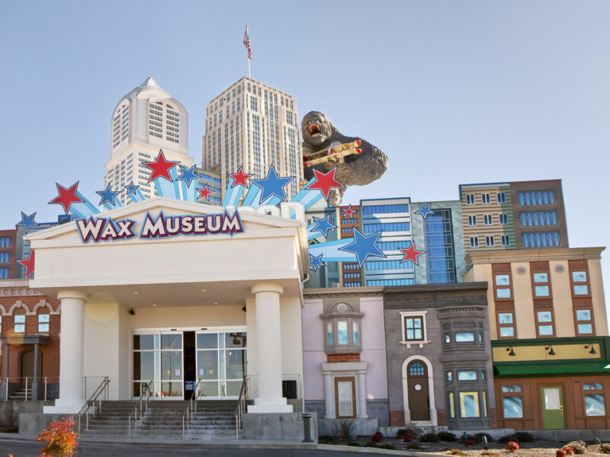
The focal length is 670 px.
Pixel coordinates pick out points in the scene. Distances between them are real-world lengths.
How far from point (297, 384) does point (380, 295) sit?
6.32 metres

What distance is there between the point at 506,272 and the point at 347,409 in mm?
10452

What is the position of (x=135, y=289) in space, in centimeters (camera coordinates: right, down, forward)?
(-695, 248, 2762)

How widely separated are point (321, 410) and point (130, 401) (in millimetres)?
8829

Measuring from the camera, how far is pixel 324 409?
104ft

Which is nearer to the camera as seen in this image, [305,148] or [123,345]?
[123,345]

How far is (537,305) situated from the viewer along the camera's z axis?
33250 mm

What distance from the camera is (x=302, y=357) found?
31.4 meters

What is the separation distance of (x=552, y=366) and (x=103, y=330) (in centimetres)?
2104

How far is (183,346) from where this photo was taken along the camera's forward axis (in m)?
31.6

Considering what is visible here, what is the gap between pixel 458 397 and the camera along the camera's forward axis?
30828 mm

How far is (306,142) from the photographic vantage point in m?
50.2

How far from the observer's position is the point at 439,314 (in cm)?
3228

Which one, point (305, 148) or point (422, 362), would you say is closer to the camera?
point (422, 362)

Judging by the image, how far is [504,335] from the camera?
32.7 metres

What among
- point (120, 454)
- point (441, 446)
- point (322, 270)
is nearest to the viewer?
point (120, 454)

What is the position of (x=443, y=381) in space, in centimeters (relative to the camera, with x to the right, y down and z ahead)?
(646, 717, 3147)

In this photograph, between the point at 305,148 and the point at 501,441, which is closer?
the point at 501,441

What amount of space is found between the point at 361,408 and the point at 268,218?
10.7 m

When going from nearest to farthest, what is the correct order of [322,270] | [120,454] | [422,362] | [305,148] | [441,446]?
[120,454], [441,446], [422,362], [305,148], [322,270]

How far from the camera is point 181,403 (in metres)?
28.8

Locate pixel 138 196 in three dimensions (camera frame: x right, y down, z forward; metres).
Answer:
(-8.08, -1.57, 32.72)

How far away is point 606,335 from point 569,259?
13.3 ft
